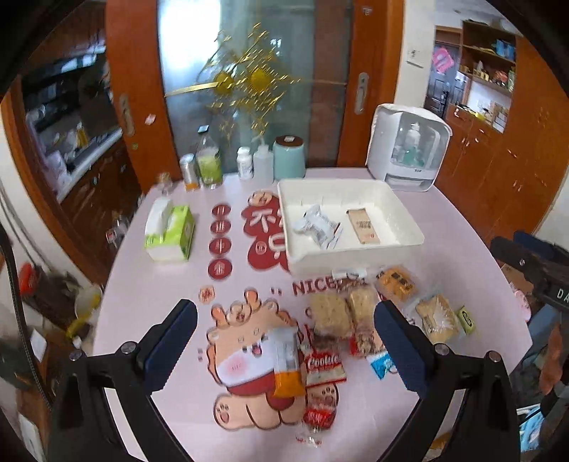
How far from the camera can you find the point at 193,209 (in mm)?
605

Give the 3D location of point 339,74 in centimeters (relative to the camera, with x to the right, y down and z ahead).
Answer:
(18.9, -55.4, 55.3)

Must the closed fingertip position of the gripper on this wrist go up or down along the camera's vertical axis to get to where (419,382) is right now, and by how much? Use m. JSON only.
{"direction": "down", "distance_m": 0.018}

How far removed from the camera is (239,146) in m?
0.706

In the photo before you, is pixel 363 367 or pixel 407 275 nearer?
pixel 363 367

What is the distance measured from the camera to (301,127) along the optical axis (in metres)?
0.697

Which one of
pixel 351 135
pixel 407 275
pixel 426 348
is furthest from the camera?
pixel 351 135

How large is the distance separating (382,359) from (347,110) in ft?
2.447

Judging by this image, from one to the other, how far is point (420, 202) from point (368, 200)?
0.237m

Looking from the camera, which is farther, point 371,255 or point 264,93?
point 264,93

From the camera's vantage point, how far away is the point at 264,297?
1.381 feet

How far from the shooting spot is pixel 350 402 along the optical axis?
0.277 m

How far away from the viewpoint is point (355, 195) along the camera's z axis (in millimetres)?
600

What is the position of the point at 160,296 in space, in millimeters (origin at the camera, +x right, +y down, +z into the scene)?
(-261, 120, 406)

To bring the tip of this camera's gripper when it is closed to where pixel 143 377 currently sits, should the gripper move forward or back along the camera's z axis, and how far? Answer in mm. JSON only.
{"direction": "back", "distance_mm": 76}

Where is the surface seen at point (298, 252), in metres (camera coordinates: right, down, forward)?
(0.036, 0.026, 0.496)

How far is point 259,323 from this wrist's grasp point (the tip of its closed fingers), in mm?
280

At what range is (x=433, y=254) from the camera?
19.61 inches

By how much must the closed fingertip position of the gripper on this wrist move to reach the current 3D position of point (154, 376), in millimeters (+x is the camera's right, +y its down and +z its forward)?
(-49, 17, -70)

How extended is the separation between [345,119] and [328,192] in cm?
32.5

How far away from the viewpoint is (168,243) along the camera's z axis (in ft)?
1.400

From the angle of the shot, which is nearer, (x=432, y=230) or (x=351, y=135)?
(x=432, y=230)

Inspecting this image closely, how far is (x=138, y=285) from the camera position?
42.0 centimetres

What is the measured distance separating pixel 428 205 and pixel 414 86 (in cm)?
46.1

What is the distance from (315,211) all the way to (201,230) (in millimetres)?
297

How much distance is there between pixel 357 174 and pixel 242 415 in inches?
31.52

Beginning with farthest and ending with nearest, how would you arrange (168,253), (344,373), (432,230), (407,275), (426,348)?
(432,230), (168,253), (407,275), (344,373), (426,348)
